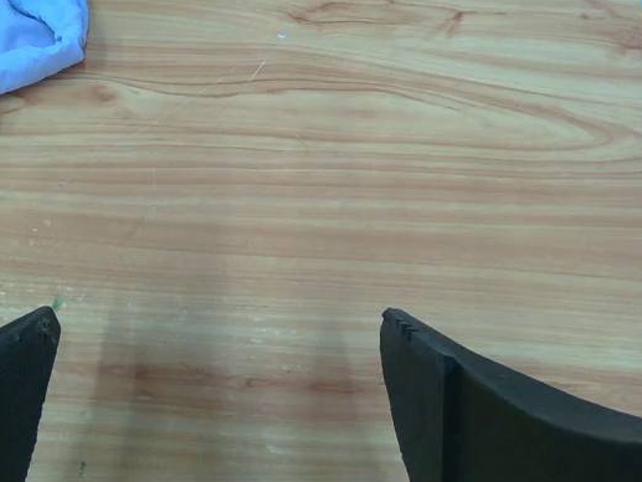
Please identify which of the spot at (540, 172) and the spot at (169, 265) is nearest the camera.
the spot at (169, 265)

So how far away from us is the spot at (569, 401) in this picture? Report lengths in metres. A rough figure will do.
~0.09 m

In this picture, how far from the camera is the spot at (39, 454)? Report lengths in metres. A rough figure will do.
~0.15 m

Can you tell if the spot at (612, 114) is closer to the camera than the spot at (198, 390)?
nope

